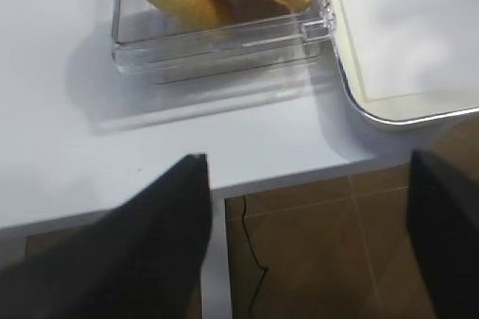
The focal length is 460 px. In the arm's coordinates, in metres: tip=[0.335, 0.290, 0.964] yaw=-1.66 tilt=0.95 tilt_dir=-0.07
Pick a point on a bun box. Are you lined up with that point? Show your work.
Bun box: at (222, 32)
Spot straight below the gripper: (313, 301)
Offset right in the picture ≈ -0.051 m
Offset up in the picture ≈ 0.145 m
Picture right, in the arm's axes = (cos(yaw), sin(yaw)) = (cos(-1.66), sin(-1.66)) = (-0.089, -0.996)
Picture up, in the arm's axes = (-sin(yaw), cos(yaw)) = (0.996, -0.089)
Move = offset right × picture right + offset up × picture up = -0.051 × (-0.089, -0.996) + 0.145 × (0.996, -0.089) = (0.149, 0.038) m
New position = tip + move = (0.335, 0.290) + (0.149, 0.038) = (0.484, 0.328) m
Length of the move = √(0.149² + 0.038²) = 0.154 m
Lined up (within 0.02 m)? 0.154 ≥ 0.02, so no
